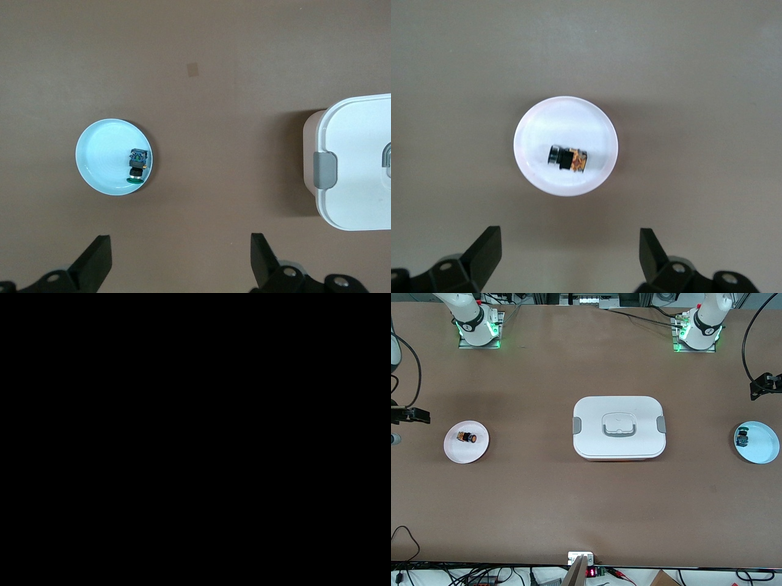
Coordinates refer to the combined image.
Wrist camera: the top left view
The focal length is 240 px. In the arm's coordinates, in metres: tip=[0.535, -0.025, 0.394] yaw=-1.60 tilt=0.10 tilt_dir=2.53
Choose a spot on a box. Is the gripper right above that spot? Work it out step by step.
Box: pixel (360, 165)
Where the gripper would land: (202, 146)
Gap right in the picture ~ 0.283 m
Gap up in the picture ~ -0.016 m
Picture right, in the arm's axes = (cos(yaw), sin(yaw)) = (cos(-1.60), sin(-1.60)) = (-0.029, -1.000)
Picture up, in the arm's axes = (-sin(yaw), cos(yaw)) = (1.000, -0.029)
Move = gap right * picture right + gap up * picture up = 0.283 * (-0.029, -1.000) + (-0.016) * (1.000, -0.029) = (-0.024, -0.283) m
Target = tip + move = (0.535, -0.025) + (-0.024, -0.283) = (0.511, -0.308) m
Length of the move = sqrt((-0.024)**2 + (-0.283)**2) = 0.284 m
Lined up (within 0.02 m)? 0.284 >= 0.02, so no
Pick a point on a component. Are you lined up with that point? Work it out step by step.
Component: pixel (138, 165)
Where the gripper would land: (202, 146)
Gap right in the picture ~ -0.146 m
Gap up in the picture ~ -0.038 m
Picture right, in the arm's axes = (cos(yaw), sin(yaw)) = (cos(-1.60), sin(-1.60)) = (-0.029, -1.000)
Picture up, in the arm's axes = (-sin(yaw), cos(yaw)) = (1.000, -0.029)
Move = gap right * picture right + gap up * picture up = -0.146 * (-0.029, -1.000) + (-0.038) * (1.000, -0.029) = (-0.034, 0.147) m
Target = tip + move = (0.535, -0.025) + (-0.034, 0.147) = (0.501, 0.122) m
Length of the move = sqrt((-0.034)**2 + 0.147**2) = 0.151 m
Lined up (within 0.02 m)? 0.151 >= 0.02, so no
